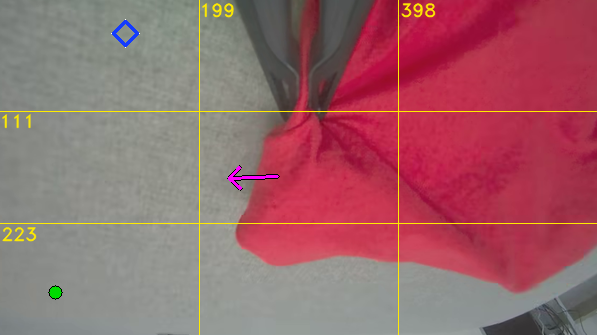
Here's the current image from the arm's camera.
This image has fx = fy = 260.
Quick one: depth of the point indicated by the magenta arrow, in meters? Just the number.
0.139
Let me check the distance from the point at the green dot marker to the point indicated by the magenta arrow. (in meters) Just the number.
0.187
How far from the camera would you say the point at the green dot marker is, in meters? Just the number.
0.210
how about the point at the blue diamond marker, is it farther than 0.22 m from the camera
no
